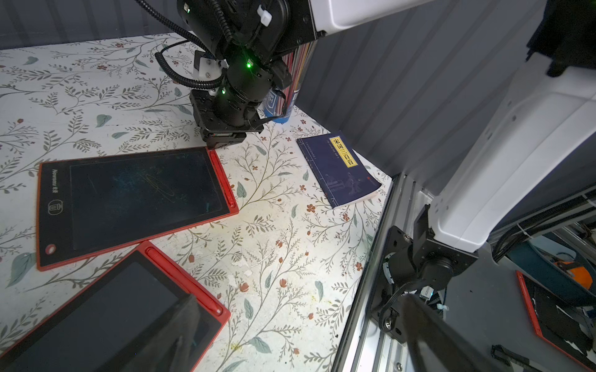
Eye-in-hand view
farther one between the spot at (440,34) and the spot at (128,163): the spot at (440,34)
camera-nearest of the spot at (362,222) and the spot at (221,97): the spot at (221,97)
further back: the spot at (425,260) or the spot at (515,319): the spot at (515,319)
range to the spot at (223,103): 27.8 centimeters
